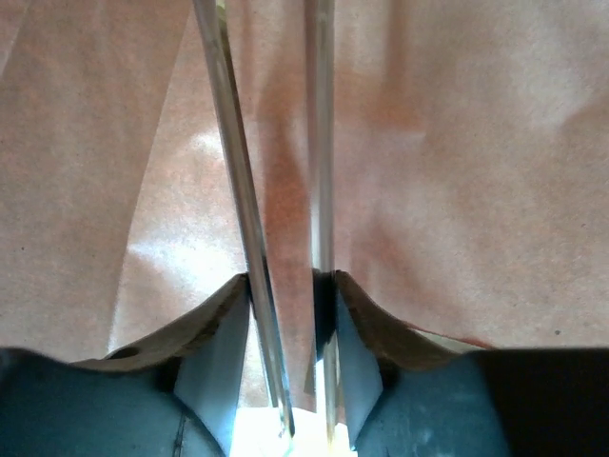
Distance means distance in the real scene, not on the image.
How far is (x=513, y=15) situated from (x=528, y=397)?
0.554ft

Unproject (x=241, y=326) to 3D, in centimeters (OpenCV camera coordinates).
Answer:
(-2.0, 2.9, 11.7)

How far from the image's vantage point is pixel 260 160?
0.560 ft

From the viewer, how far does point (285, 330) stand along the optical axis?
0.175 metres

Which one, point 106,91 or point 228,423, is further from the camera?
point 106,91

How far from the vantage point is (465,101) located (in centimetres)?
16.5

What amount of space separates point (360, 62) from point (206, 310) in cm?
12.5

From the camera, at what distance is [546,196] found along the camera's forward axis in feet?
0.523

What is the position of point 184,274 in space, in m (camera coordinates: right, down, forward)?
(-0.057, 0.020, 0.175)

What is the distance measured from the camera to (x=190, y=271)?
0.174 meters

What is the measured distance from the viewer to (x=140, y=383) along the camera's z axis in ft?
0.158

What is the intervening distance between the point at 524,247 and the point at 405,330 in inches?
4.31

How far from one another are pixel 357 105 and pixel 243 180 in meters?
0.060

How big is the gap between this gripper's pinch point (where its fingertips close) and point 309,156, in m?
0.056

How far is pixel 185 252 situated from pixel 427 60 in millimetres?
139

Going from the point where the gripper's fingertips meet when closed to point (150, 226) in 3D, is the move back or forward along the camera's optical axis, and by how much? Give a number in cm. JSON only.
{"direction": "forward", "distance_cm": 3.0}

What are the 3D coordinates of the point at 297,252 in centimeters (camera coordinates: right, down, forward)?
(-0.4, 1.0, 17.2)

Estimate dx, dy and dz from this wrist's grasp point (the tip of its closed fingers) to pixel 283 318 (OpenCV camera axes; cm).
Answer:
(-0.6, 2.1, 2.5)

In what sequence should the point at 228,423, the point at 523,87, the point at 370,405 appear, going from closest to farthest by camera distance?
the point at 370,405 < the point at 228,423 < the point at 523,87

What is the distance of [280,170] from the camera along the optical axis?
0.170m

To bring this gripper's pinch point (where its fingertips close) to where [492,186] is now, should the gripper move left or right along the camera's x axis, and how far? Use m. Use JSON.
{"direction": "right", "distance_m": 0.088}

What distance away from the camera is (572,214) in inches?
6.14

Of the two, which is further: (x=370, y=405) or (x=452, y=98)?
(x=452, y=98)

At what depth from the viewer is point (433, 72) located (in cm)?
16.5

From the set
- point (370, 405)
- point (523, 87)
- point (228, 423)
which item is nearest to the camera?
point (370, 405)

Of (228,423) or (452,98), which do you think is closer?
(228,423)

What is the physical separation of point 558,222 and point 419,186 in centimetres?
6.0
